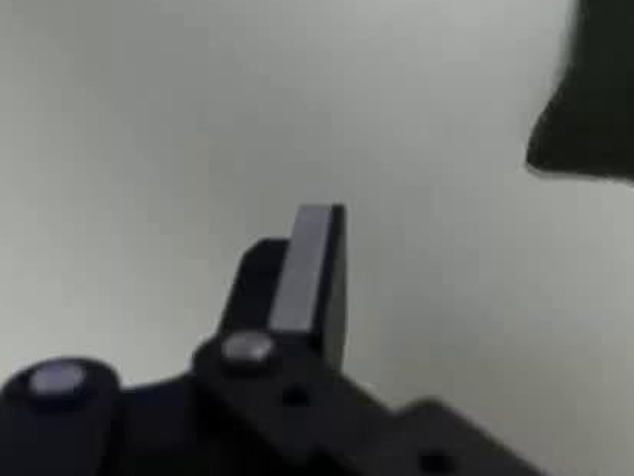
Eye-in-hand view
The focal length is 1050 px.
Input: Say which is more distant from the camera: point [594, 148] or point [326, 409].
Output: point [594, 148]
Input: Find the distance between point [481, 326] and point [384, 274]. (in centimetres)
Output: 6
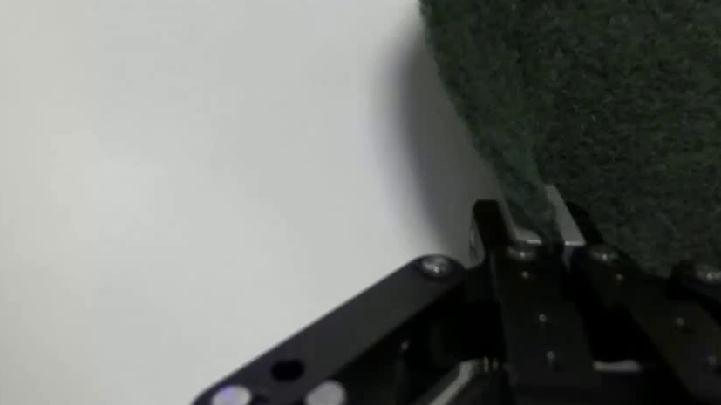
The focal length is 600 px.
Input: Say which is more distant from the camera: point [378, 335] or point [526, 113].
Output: point [526, 113]
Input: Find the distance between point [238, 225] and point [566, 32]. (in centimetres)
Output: 11
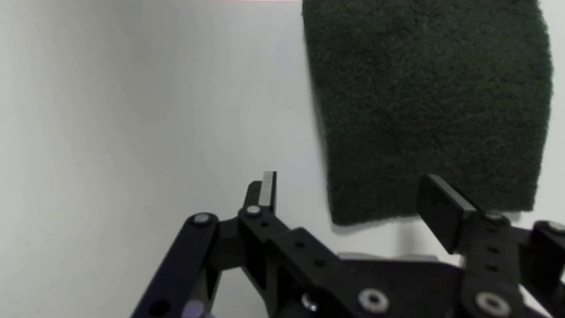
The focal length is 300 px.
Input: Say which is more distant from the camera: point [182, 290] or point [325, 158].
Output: point [325, 158]
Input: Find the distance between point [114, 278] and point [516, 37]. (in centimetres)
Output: 32
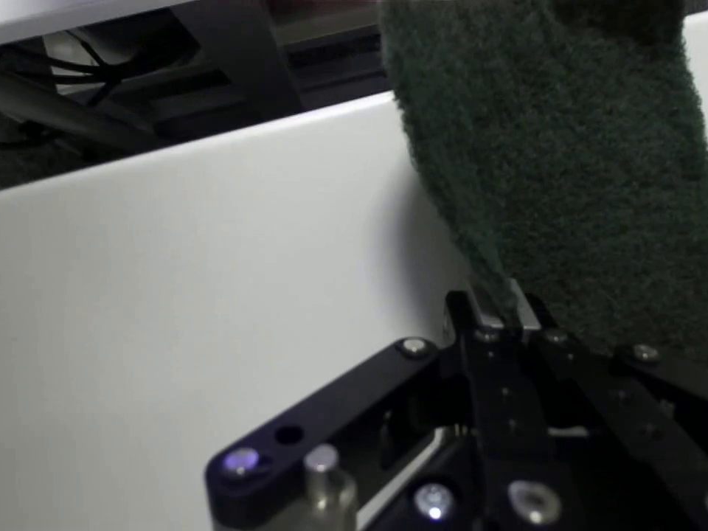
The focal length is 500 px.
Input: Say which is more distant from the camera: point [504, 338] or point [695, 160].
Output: point [695, 160]
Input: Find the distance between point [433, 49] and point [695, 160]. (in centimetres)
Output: 9
